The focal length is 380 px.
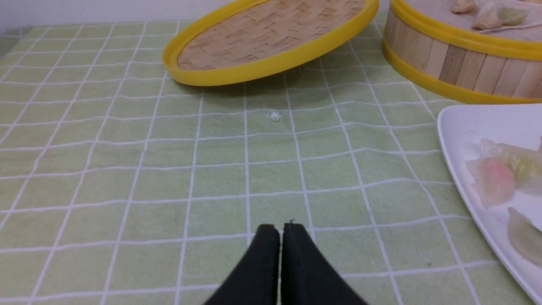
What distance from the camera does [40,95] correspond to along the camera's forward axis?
1.433 ft

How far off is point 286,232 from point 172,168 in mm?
252

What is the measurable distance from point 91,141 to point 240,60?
0.616ft

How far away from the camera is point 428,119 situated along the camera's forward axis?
387mm

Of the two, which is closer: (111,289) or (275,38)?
(111,289)

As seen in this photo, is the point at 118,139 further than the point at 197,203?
Yes

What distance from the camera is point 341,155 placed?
349 mm

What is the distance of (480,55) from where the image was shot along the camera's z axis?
1.219 feet

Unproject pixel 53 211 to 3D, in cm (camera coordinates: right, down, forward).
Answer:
(-17.6, 4.3, 30.8)

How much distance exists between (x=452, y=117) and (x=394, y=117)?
56mm

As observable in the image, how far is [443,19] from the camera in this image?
49.4 cm

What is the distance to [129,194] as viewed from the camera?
31.9 centimetres

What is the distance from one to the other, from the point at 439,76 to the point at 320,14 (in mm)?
169

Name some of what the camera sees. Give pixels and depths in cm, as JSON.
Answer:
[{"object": "plate", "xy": [461, 123], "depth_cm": 35.2}, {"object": "basket", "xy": [457, 59], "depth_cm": 38.7}]

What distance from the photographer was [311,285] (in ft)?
0.263

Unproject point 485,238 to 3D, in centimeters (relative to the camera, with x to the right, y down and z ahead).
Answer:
(14.4, 5.5, 26.0)

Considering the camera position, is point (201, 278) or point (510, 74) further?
point (510, 74)

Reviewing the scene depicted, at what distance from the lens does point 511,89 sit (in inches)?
14.93
